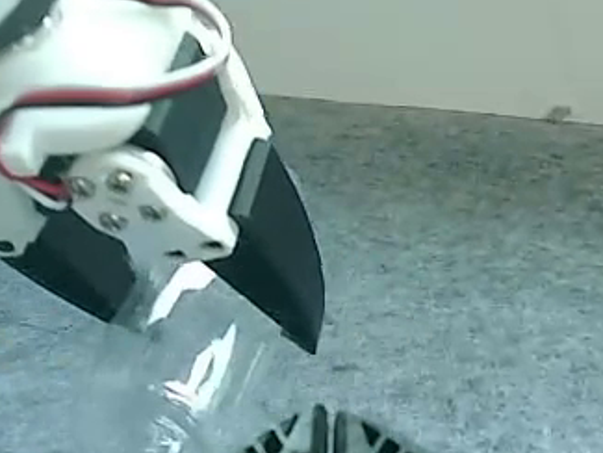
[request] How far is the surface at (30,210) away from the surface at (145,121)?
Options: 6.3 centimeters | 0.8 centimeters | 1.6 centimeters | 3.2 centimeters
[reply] 3.2 centimeters
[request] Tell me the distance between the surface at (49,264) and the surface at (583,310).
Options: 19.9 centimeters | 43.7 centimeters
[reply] 19.9 centimeters
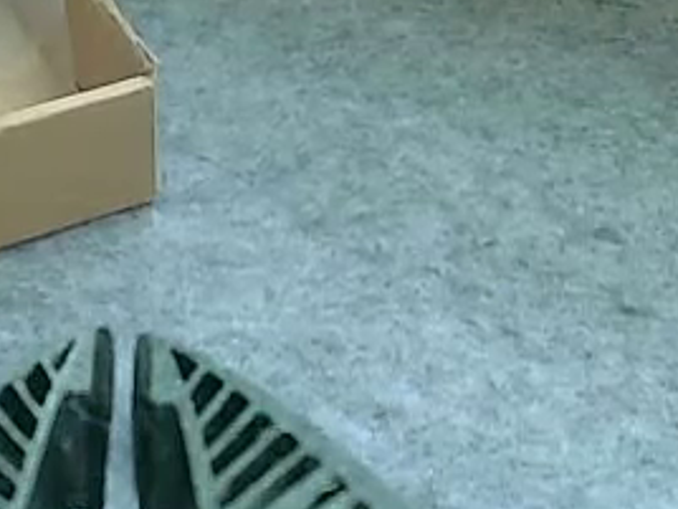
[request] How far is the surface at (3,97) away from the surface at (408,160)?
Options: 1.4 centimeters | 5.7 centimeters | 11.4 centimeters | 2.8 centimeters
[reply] 11.4 centimeters
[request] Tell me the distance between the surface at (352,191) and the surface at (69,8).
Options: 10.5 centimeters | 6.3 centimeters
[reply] 10.5 centimeters
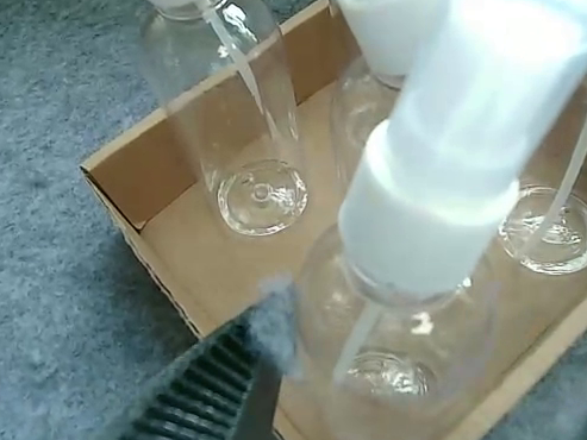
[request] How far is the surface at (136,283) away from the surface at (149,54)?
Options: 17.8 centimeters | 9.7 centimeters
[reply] 9.7 centimeters
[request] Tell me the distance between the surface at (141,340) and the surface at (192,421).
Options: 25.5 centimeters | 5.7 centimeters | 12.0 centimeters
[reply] 12.0 centimeters
